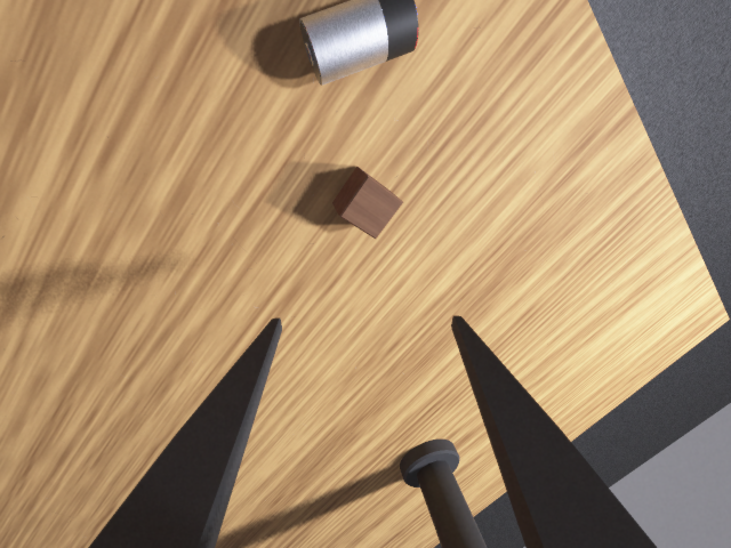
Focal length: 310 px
Based on this photo, what's the distance between pixel (695, 298) and the battery at pixel (358, 35)? Answer: Around 0.569 meters.
What is the distance between the camera and the battery at pixel (358, 35)? Answer: Around 0.168 meters.
Depth estimate for pixel (99, 420), please. Answer: Around 0.290 meters.
Give me the depth of pixel (126, 257). Answer: Around 0.226 meters.
